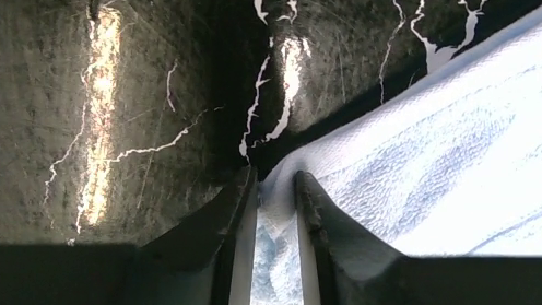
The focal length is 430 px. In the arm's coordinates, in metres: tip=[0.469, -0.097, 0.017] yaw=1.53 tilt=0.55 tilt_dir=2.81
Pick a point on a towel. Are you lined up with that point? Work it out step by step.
Towel: at (497, 156)
Going straight down, the gripper lands at: (277, 183)
Error right in the image: about 0.080 m
Error up in the image: about 0.008 m
Image right, in the arm's axes = (cos(yaw), sin(yaw)) = (cos(1.53), sin(1.53)) = (0.041, 0.999)
Image up, in the arm's axes = (-sin(yaw), cos(yaw)) = (-0.999, 0.041)
Move = error right * image right + error up * image up = 0.080 * (0.041, 0.999) + 0.008 * (-0.999, 0.041) = (-0.005, 0.080) m
Target = tip + move = (0.469, -0.097) + (-0.005, 0.080) = (0.464, -0.017) m
Distance to move = sqrt((-0.005)^2 + 0.080^2) = 0.080 m
Lined up (within 0.02 m)? 0.080 >= 0.02, so no
